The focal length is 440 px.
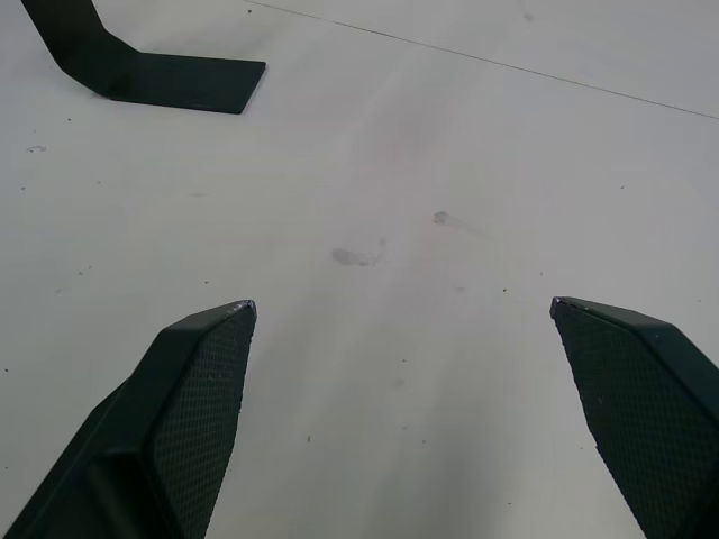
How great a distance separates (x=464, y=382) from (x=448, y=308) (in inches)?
1.34

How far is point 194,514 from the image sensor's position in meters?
0.067

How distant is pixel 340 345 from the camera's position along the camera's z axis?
177 mm

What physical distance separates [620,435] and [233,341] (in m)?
0.074

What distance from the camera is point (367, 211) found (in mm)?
222

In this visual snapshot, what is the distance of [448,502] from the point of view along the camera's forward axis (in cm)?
14.2

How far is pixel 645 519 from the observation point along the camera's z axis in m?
0.071

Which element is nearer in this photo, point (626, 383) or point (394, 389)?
point (626, 383)

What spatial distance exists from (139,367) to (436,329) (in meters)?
0.131

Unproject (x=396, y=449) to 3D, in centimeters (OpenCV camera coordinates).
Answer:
(1.2, 6.3, 15.4)

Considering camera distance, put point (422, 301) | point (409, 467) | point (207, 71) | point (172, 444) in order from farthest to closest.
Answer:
1. point (207, 71)
2. point (422, 301)
3. point (409, 467)
4. point (172, 444)

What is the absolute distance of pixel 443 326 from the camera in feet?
0.591

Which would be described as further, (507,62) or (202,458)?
(507,62)

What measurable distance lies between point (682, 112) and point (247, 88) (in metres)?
0.274

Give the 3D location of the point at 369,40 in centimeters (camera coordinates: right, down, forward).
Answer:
(0.7, -16.6, 31.9)

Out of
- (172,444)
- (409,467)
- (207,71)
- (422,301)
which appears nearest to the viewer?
(172,444)

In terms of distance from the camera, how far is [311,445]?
0.499 ft

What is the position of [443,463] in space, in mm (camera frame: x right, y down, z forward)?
(28, 66, 149)

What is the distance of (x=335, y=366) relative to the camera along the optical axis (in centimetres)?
17.1

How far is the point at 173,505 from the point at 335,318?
0.125m

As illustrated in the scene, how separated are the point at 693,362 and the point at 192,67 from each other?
0.321 metres

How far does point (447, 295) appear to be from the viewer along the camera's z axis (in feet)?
0.624
